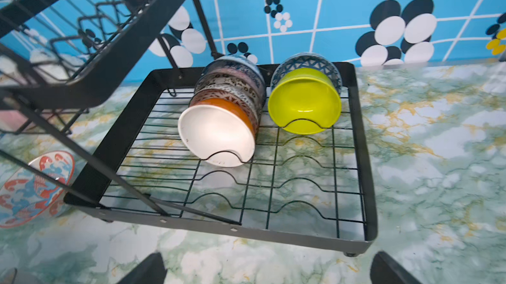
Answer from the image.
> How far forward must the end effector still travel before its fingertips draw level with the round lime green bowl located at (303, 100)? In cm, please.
30.3
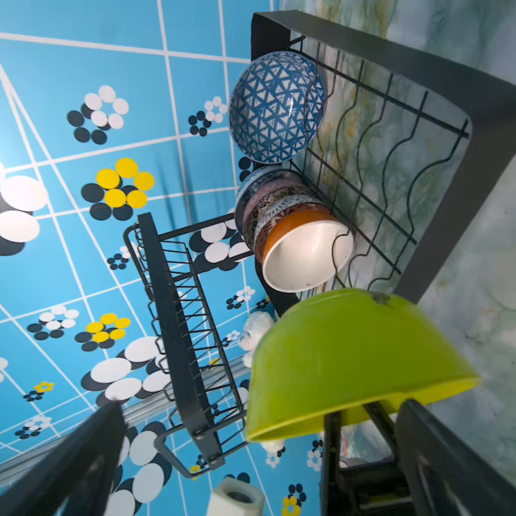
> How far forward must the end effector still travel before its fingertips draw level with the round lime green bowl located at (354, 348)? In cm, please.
3.4
